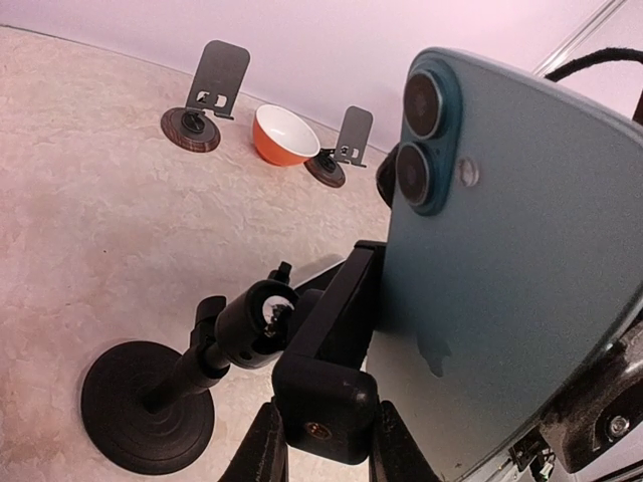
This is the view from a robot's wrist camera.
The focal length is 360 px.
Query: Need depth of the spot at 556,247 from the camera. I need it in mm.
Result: 49
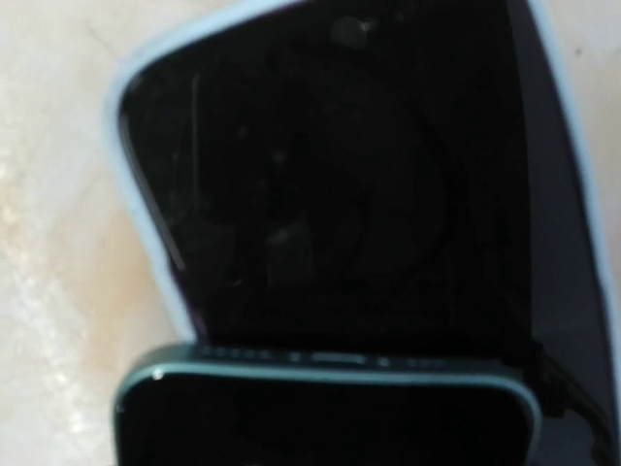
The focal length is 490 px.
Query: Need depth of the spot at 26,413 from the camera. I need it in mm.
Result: 99
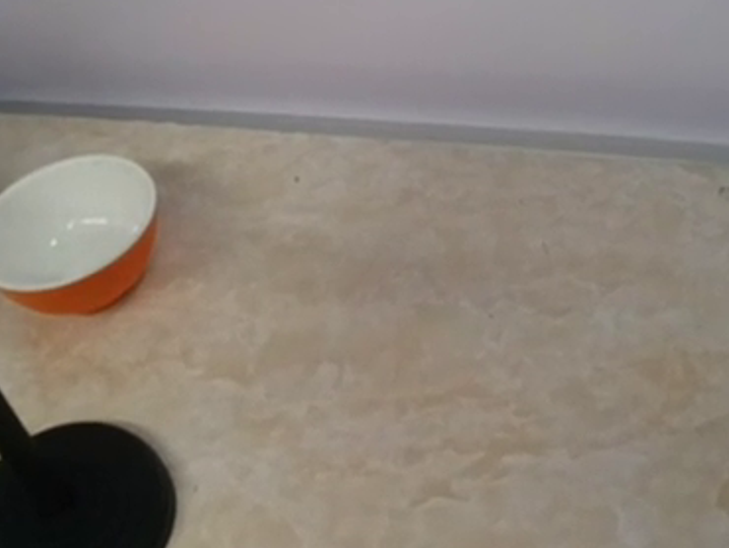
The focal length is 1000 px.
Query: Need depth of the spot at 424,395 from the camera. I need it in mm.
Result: 522
